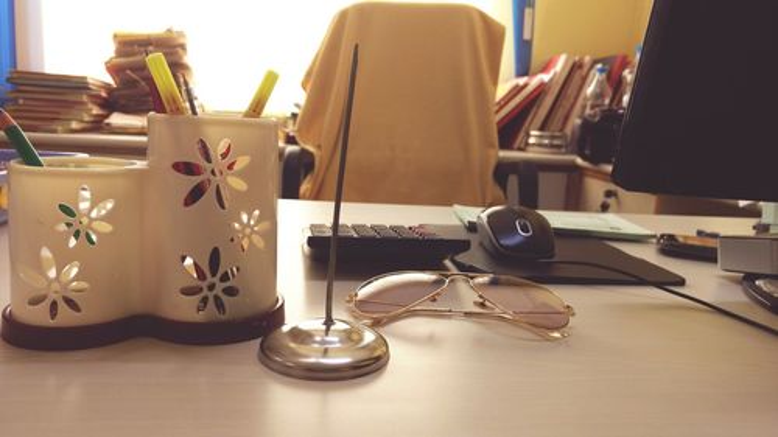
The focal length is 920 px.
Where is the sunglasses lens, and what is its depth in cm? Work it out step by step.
Pixel: (525, 300)
Edge pixels: (475, 279), (568, 319)
Span in the image = √((568 - 475)² + (319 - 279)²) = 101 px
Real span ≈ 6.4 cm
Depth = focal length · real span / span in the image = 920 · 6.4 / 101 = 58.3 cm
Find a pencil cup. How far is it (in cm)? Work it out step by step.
Pixel: (212, 221)
Edge pixels: (209, 117), (215, 325)
Span in the image = √((215 - 209)² + (325 - 117)²) = 208 px
Real span ≈ 11.3 cm
Depth = focal length · real span / span in the image = 920 · 11.3 / 208 = 50.0 cm
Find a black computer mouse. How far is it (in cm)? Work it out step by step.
Pixel: (515, 232)
Edge pixels: (476, 221), (553, 243)
Span in the image = √((553 - 476)² + (243 - 221)²) = 80 px
Real span ≈ 6.2 cm
Depth = focal length · real span / span in the image = 920 · 6.2 / 80 = 71.3 cm
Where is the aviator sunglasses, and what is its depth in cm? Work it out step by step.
Pixel: (487, 302)
Edge pixels: (350, 293), (571, 308)
Span in the image = √((571 - 350)² + (308 - 293)²) = 222 px
Real span ≈ 14.1 cm
Depth = focal length · real span / span in the image = 920 · 14.1 / 222 = 58.4 cm
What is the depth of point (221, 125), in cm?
49.9
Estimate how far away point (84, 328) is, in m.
0.49
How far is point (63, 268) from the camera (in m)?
0.48
